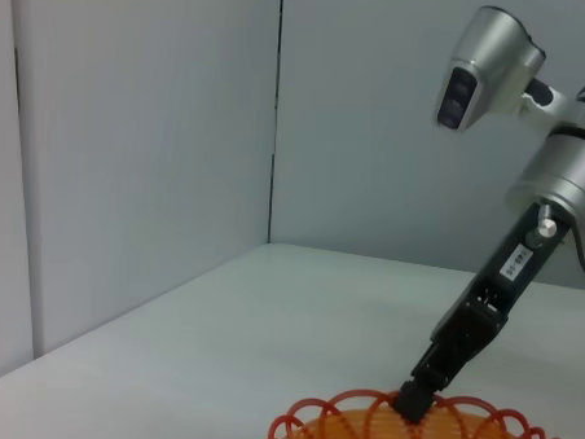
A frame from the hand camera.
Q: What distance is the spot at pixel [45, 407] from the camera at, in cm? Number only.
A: 51.3
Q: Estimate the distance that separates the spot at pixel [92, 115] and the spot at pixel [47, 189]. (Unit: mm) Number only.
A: 71
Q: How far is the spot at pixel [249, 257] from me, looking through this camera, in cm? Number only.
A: 89.4
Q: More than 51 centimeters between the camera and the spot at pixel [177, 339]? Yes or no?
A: Yes.
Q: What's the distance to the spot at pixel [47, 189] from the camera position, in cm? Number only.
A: 56.2
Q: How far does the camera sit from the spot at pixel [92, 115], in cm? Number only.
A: 59.6
